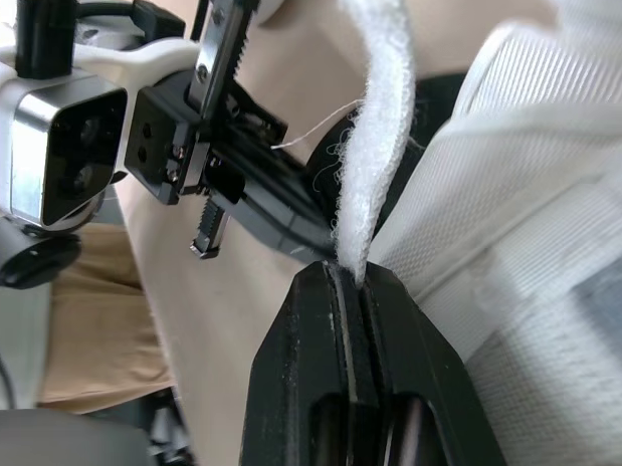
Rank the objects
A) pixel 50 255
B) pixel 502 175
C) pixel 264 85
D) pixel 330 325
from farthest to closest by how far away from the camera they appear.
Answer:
pixel 50 255
pixel 264 85
pixel 502 175
pixel 330 325

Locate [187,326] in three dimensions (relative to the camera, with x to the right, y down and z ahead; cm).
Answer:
(-8.3, 6.3, 26.3)

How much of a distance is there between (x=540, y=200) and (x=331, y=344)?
65 mm

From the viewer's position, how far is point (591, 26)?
0.110m

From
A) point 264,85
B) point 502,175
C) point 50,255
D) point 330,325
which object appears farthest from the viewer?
point 50,255

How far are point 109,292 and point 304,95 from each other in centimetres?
74.5

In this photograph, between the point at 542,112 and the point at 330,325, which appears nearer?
the point at 330,325

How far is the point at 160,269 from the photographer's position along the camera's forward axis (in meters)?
0.302

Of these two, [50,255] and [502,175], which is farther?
[50,255]

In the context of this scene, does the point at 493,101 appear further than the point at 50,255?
No

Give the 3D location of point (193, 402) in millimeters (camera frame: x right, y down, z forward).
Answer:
(-76, 110, 252)

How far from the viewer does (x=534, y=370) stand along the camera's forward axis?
7.3 centimetres

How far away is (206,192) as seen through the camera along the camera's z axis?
16.4 cm

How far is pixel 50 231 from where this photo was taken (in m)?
0.283

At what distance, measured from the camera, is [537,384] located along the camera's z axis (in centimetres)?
7.2

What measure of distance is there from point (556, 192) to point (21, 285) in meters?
0.351

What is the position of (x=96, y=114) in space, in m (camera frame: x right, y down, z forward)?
(-0.067, -0.037, 0.122)

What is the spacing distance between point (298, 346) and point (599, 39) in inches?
4.63

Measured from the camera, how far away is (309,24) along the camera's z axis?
0.669ft

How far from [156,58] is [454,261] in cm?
13.2

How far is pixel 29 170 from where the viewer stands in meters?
0.110

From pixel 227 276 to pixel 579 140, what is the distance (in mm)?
184

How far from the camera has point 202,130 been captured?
143 millimetres
